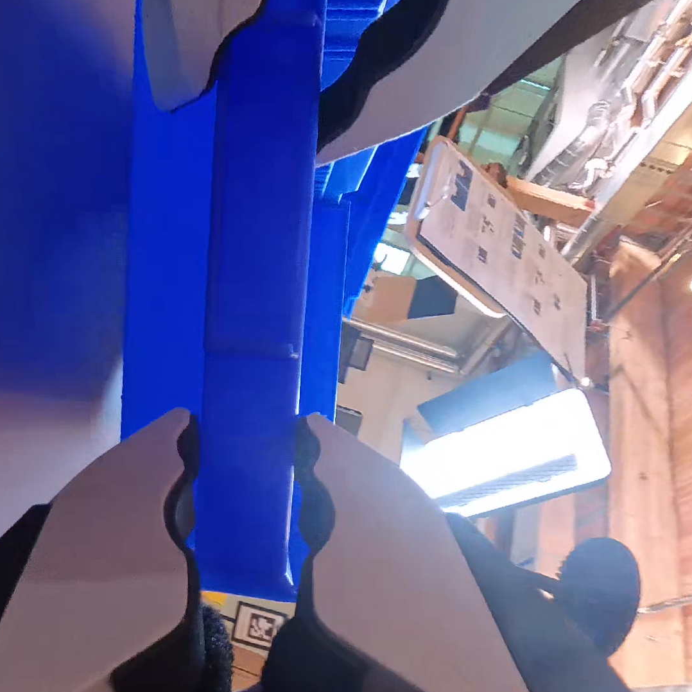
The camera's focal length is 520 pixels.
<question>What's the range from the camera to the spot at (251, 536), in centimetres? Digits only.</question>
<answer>12.6</answer>
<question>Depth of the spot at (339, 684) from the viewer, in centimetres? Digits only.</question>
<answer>6.3</answer>
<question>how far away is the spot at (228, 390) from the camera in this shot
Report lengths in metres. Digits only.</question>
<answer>0.125</answer>
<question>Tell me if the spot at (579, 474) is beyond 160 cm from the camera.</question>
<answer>no</answer>
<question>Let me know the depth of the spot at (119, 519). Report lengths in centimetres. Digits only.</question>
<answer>8.0</answer>
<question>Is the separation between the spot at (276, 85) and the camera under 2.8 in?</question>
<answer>no</answer>
